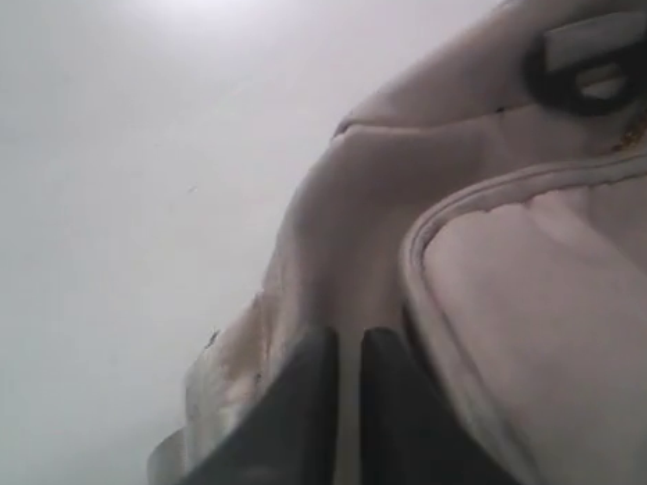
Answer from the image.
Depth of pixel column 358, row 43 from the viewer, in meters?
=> Estimated at 0.435 meters.
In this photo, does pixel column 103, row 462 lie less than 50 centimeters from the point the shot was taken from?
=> Yes.
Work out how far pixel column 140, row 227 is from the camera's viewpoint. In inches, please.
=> It's 14.6 inches away.
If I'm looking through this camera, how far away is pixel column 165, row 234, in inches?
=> 14.4 inches.
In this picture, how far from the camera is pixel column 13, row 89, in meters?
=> It's 0.423 meters away.
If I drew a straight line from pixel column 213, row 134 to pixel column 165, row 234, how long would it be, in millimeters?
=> Somewhere around 70 millimeters.
